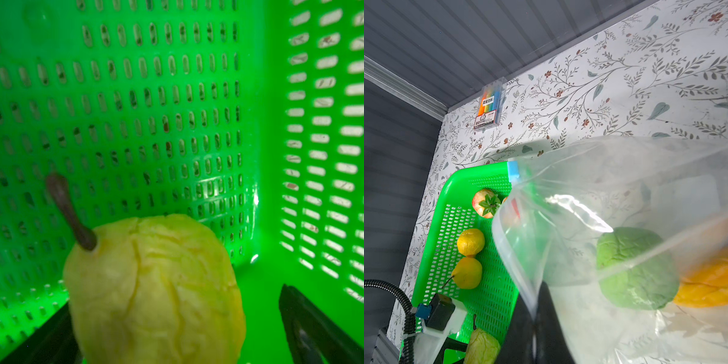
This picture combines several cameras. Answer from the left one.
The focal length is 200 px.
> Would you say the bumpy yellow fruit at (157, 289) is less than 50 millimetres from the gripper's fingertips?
yes
